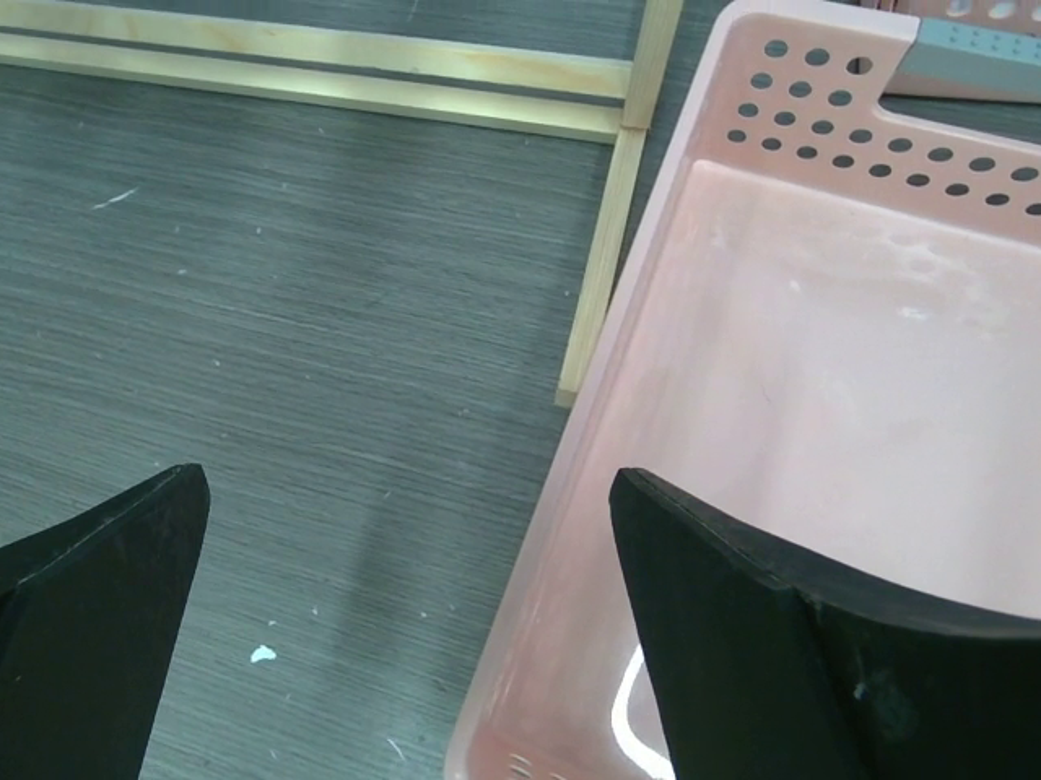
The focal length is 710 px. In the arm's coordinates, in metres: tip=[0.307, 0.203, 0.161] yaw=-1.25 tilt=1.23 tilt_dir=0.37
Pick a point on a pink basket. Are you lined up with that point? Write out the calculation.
Pink basket: pixel (854, 366)
Where the gripper would land if it went straight down: (460, 568)
Offset right in the picture ≈ 0.166 m
Offset up in the picture ≈ 0.078 m
Picture right, in the arm's axes = (cos(yaw), sin(yaw)) = (cos(-1.25), sin(-1.25)) = (0.315, -0.949)
Picture up, in the arm's axes = (-sin(yaw), cos(yaw)) = (0.949, 0.315)
Move = offset right × picture right + offset up × picture up = 0.166 × (0.315, -0.949) + 0.078 × (0.949, 0.315) = (0.126, -0.133) m
Target = tip + move = (0.307, 0.203) + (0.126, -0.133) = (0.433, 0.070) m
Length of the move = √(0.126² + (-0.133)²) = 0.183 m
Lined up (within 0.02 m)? 0.183 ≥ 0.02, so no
